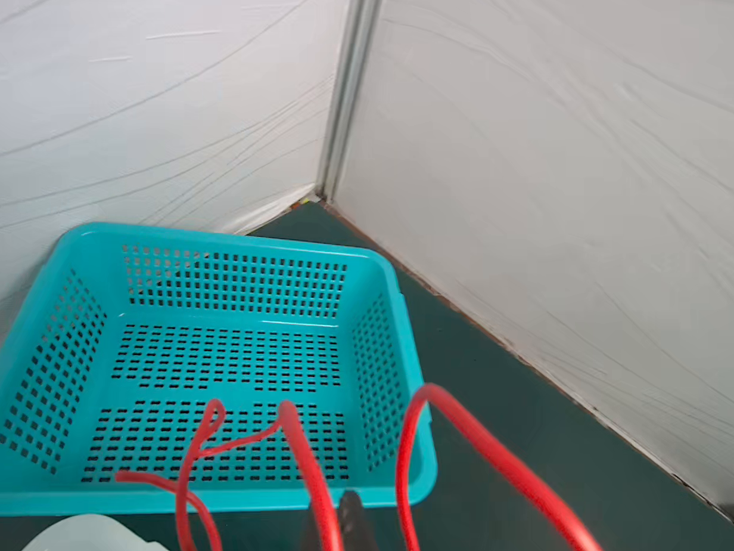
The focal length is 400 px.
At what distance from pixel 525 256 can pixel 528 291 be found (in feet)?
0.171

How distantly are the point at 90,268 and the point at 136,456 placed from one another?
0.607 feet

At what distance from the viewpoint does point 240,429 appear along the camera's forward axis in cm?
40.8

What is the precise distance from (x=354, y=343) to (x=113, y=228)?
0.962 feet

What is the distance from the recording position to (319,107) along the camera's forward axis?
0.615m

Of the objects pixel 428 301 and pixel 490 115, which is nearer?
pixel 490 115

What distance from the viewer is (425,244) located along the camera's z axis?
674 mm

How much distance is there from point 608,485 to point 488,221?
33.7 cm

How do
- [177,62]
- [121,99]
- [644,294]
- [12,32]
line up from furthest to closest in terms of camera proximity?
[644,294] → [177,62] → [121,99] → [12,32]

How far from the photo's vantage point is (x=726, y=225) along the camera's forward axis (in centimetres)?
43.6

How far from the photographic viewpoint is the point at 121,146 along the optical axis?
38.3cm

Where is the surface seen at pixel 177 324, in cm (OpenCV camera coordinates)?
(-23.0, 5.5, 46.3)

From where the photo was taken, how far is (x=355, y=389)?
0.465 metres

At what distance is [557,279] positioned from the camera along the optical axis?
1.855 ft

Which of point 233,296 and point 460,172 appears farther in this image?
point 460,172

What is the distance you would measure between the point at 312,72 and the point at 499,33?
237mm

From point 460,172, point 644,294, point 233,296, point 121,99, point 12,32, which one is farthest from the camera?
point 460,172

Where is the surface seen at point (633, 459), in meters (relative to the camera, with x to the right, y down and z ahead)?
(0.325, 0.213, 0.517)

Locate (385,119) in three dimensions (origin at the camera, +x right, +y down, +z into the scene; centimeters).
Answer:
(2.5, -22.0, 62.3)

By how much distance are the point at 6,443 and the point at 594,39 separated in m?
0.624

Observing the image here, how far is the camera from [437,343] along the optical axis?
55.6 cm

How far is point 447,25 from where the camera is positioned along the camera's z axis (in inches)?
20.28
